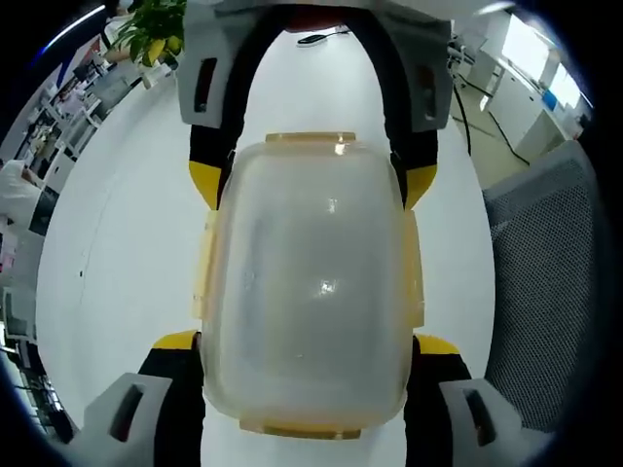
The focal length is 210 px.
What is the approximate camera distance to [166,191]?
0.212 m

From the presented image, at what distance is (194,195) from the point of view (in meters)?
0.204

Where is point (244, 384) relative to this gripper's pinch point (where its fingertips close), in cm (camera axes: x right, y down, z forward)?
(-2.9, 2.1, -4.4)

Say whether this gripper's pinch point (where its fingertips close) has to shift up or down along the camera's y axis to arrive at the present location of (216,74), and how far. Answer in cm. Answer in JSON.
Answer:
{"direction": "up", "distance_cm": 11.0}

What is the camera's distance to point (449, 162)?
0.202 m

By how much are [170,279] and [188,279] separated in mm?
24

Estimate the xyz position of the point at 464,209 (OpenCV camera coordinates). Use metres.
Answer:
(0.174, -0.034, 0.180)

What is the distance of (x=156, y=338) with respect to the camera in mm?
152

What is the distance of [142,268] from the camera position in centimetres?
17.9

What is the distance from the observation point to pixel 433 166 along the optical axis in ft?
0.294

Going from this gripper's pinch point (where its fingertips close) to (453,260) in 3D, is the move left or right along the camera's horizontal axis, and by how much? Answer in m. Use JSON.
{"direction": "right", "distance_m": 0.142}

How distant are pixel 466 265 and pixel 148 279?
0.335m

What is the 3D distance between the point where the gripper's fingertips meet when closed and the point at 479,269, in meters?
0.183

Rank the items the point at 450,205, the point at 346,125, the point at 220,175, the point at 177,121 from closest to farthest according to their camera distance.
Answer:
1. the point at 220,175
2. the point at 450,205
3. the point at 346,125
4. the point at 177,121

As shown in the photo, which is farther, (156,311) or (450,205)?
(450,205)

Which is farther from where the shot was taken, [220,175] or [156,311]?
[156,311]

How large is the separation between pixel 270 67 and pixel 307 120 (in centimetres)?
23.2

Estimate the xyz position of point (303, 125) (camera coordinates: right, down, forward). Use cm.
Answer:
(-0.7, -14.3, 22.9)

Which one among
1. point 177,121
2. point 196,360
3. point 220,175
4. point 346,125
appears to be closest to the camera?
point 196,360

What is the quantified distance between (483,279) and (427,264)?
76mm

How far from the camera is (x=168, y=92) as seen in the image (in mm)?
341

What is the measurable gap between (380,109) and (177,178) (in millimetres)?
291

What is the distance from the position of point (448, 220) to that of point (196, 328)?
0.268 m

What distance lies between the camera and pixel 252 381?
8.2 cm

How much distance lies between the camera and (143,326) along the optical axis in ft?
0.513

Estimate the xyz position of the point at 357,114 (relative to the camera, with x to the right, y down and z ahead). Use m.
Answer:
(0.066, -0.169, 0.234)

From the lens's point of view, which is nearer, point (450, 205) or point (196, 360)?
point (196, 360)
